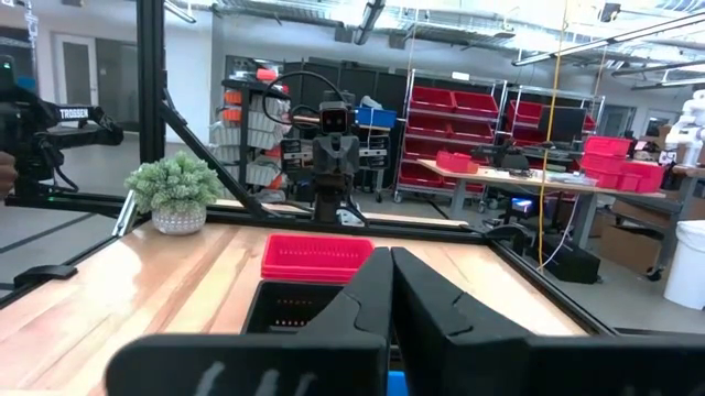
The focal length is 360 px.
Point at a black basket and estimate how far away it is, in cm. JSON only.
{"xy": [288, 301], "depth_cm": 39.4}
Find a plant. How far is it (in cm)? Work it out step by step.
Position in the image: (174, 183)
Opposite edges: (163, 158), (182, 212)
Apparent size = √((182 - 163)² + (212 - 158)²) = 57 px
Physical size ≈ 9.9 cm
Distance from the camera = focal length × physical size / apparent size = 360 × 9.9 / 57 = 62.5 cm
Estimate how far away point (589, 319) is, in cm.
48.4
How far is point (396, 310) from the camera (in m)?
0.088
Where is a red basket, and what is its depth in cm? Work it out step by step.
Position in the image: (430, 98)
Opposite edges: (411, 96), (454, 102)
Apparent size = √((454 - 411)² + (102 - 96)²) = 43 px
Physical size ≈ 55.2 cm
Distance from the camera = focal length × physical size / apparent size = 360 × 55.2 / 43 = 462.1 cm
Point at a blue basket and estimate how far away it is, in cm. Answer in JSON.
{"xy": [380, 119], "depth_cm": 433.6}
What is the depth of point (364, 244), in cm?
52.2
